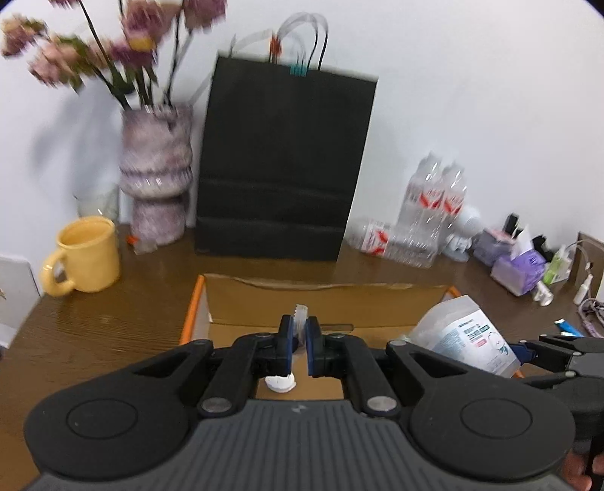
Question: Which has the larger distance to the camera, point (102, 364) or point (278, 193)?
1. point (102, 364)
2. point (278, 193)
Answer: 2

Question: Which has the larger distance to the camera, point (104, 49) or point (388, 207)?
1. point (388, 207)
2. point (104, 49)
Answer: 1

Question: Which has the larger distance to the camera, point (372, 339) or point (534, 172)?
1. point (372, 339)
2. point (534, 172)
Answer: 2

